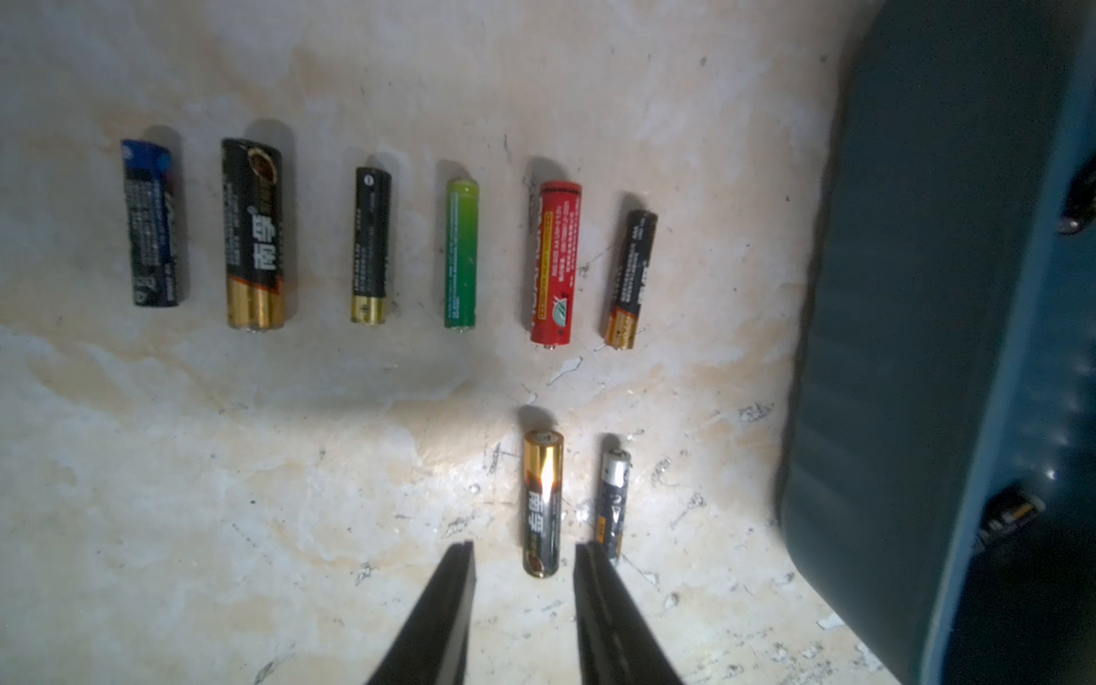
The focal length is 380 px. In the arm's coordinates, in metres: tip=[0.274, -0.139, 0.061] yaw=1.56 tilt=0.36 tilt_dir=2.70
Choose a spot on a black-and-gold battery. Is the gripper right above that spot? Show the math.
Black-and-gold battery: at (371, 179)
Going straight down, the gripper lands at: (514, 469)
Gap right in the picture ≈ -0.042 m
Gap up in the picture ≈ 0.092 m
Picture right, in the arm's axes = (cos(yaw), sin(yaw)) = (cos(1.56), sin(1.56)) = (0.011, 1.000)
Picture up, in the arm's axes = (-sin(yaw), cos(yaw)) = (-1.000, 0.011)
Move = gap right * picture right + gap up * picture up = -0.042 * (0.011, 1.000) + 0.092 * (-1.000, 0.011) = (-0.092, -0.041) m
Target = tip + move = (0.274, -0.139) + (-0.092, -0.041) = (0.182, -0.180) m
Distance to move = sqrt((-0.092)^2 + (-0.041)^2) = 0.101 m
Lined up (within 0.02 m)? 0.101 >= 0.02, so no
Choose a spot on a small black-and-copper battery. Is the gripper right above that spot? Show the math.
Small black-and-copper battery: at (542, 440)
Going straight down, the gripper lands at: (514, 469)
Gap right in the picture ≈ 0.009 m
Gap up in the picture ≈ 0.014 m
Picture right, in the arm's axes = (cos(yaw), sin(yaw)) = (cos(1.56), sin(1.56)) = (0.011, 1.000)
Picture up, in the arm's axes = (-sin(yaw), cos(yaw)) = (-1.000, 0.011)
Move = gap right * picture right + gap up * picture up = 0.009 * (0.011, 1.000) + 0.014 * (-1.000, 0.011) = (-0.014, 0.009) m
Target = tip + move = (0.274, -0.139) + (-0.014, 0.009) = (0.260, -0.130) m
Distance to move = sqrt((-0.014)^2 + 0.009^2) = 0.017 m
Lined up (within 0.02 m)? 0.017 < 0.02, so yes
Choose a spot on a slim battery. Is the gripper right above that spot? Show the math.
Slim battery: at (146, 160)
Going straight down, the gripper lands at: (514, 469)
Gap right in the picture ≈ -0.100 m
Gap up in the picture ≈ 0.095 m
Picture right, in the arm's axes = (cos(yaw), sin(yaw)) = (cos(1.56), sin(1.56)) = (0.011, 1.000)
Picture up, in the arm's axes = (-sin(yaw), cos(yaw)) = (-1.000, 0.011)
Move = gap right * picture right + gap up * picture up = -0.100 * (0.011, 1.000) + 0.095 * (-1.000, 0.011) = (-0.096, -0.099) m
Target = tip + move = (0.274, -0.139) + (-0.096, -0.099) = (0.178, -0.238) m
Distance to move = sqrt((-0.096)^2 + (-0.099)^2) = 0.138 m
Lined up (within 0.02 m)? 0.138 >= 0.02, so no
